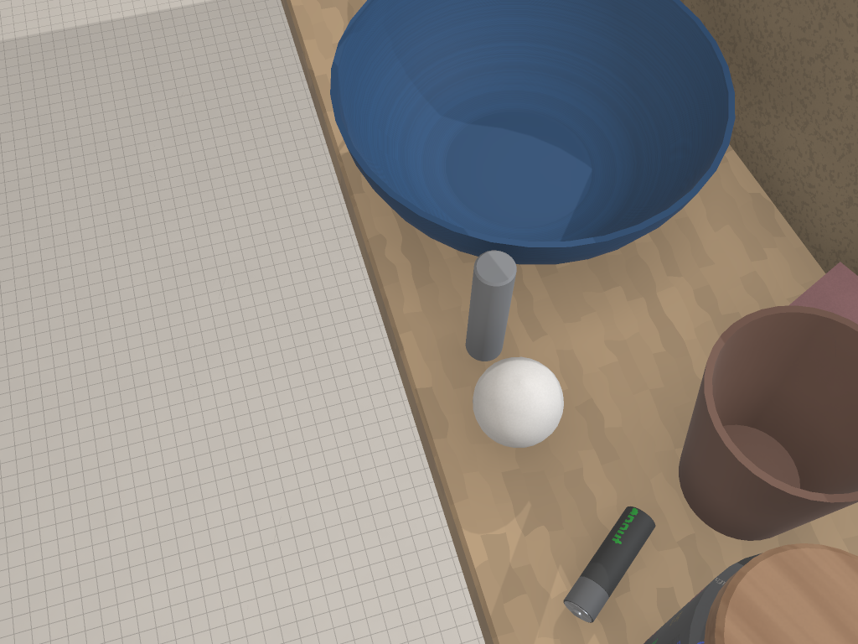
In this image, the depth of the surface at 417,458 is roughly 116.9 centimetres.
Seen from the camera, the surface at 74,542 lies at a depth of 110.9 centimetres.
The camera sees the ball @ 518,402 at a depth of 39.2 centimetres.
